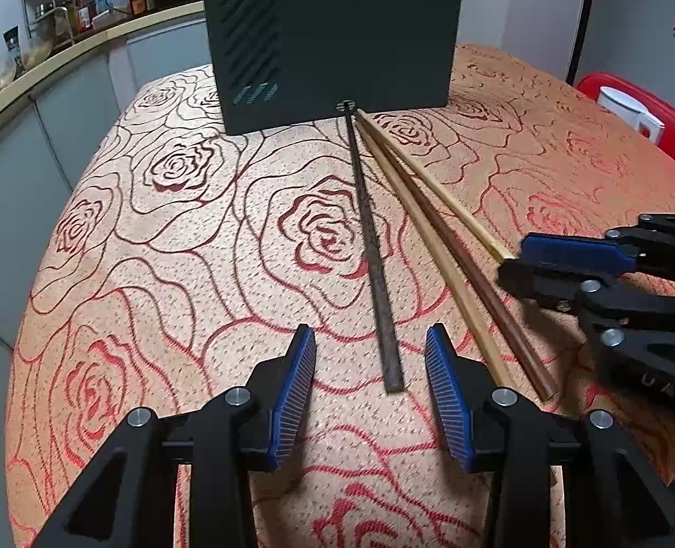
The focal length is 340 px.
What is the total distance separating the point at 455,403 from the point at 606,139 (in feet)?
1.185

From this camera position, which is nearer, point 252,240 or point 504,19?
point 252,240

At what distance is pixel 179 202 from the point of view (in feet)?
0.644

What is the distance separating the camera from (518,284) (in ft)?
0.430

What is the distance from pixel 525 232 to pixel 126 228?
24.3cm

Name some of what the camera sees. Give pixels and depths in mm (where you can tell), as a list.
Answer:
- white mug (635, 119): 450 mm
- dark holder (333, 54): 219 mm
- dark chopstick (371, 245): 162 mm
- kitchen counter (63, 58)
- round table (150, 228): 182 mm

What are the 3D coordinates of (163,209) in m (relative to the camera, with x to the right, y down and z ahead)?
(-0.112, -0.039, 0.193)

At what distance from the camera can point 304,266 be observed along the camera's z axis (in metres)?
0.158

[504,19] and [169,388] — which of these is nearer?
[169,388]

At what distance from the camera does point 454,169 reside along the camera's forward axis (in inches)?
8.21

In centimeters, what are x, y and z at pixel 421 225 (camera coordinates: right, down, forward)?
(4.4, -2.5, 17.1)

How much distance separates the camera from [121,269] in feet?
0.530

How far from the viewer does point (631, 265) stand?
10.0 centimetres

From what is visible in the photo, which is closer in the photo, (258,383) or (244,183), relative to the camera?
(258,383)

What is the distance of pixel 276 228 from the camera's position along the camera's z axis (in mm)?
176

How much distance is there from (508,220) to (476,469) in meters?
0.152

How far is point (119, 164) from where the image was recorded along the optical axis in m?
0.241

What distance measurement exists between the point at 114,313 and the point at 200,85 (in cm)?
34.1
